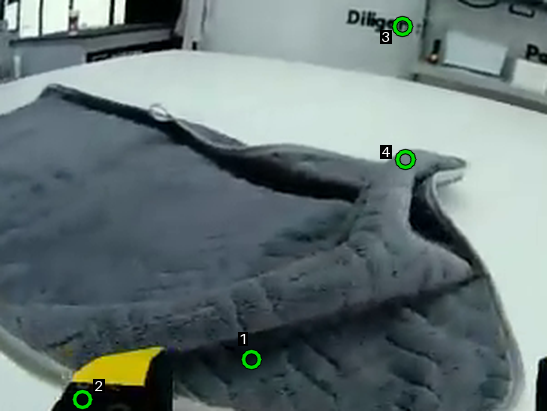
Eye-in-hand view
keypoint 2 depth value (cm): 8.0
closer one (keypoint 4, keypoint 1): keypoint 1
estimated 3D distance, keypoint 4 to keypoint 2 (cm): 25.3
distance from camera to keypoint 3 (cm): 236.1
